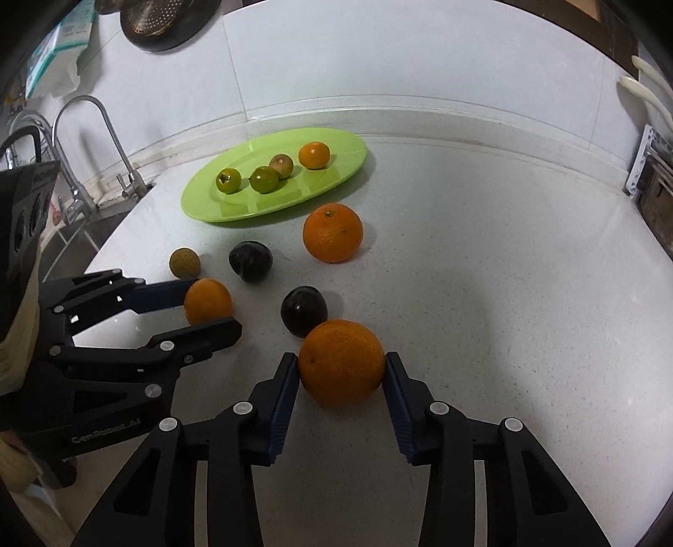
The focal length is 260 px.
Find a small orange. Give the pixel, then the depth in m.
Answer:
(313, 155), 0.242 m

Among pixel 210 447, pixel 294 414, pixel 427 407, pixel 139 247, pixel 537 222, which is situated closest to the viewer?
pixel 210 447

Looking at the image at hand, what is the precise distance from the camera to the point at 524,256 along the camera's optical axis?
0.166 meters

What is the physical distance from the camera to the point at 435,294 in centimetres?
15.4

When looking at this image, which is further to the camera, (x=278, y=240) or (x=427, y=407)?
(x=278, y=240)

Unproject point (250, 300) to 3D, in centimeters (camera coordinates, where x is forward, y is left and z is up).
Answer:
(16.6, 6.0, -0.8)

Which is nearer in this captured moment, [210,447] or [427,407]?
[210,447]

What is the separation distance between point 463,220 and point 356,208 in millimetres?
93

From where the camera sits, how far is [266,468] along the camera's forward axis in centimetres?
10.2

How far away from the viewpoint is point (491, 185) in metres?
0.230

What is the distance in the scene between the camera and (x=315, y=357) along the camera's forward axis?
0.103 m

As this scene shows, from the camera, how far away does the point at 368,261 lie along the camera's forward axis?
17.7 cm

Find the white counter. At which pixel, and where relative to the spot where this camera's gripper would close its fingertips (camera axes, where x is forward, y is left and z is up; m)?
[484, 274], offset (0.031, -0.099, 0.047)

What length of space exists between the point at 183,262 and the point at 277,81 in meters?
0.304

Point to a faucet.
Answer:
[111, 130]

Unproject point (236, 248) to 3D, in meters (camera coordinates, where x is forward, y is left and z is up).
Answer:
(0.165, 0.071, 0.028)

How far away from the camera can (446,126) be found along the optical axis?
29.1 cm

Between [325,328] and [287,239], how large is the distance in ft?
0.367

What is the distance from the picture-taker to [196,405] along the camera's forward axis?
123 mm

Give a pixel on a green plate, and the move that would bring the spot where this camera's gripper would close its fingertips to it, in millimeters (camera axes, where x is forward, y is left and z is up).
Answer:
(332, 185), offset (78, 7, 124)

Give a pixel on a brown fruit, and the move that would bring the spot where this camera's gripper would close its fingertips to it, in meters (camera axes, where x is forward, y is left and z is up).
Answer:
(184, 262), offset (0.044, 0.121, 0.057)

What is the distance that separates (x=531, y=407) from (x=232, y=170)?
32.2cm
